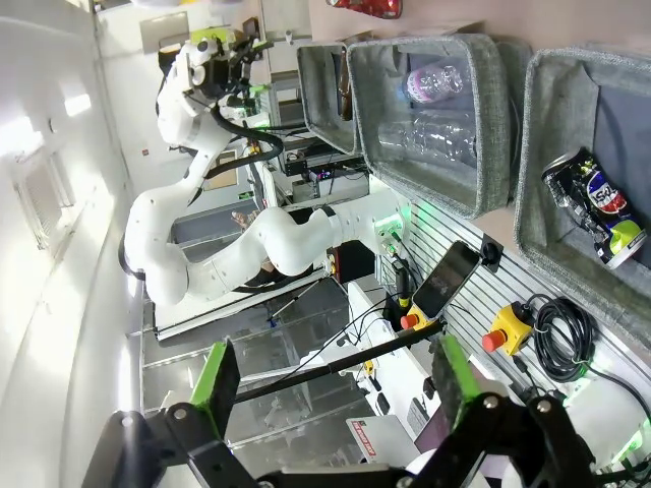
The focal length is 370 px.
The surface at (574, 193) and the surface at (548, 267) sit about 8 cm from each other.
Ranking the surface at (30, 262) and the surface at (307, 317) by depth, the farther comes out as the surface at (307, 317).
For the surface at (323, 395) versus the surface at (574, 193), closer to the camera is the surface at (574, 193).
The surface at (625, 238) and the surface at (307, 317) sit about 381 cm from each other.
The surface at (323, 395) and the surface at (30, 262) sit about 263 cm from each other.
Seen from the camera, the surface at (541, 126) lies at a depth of 31 cm.
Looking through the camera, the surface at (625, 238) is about 25 cm away.
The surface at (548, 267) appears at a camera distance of 33 cm.
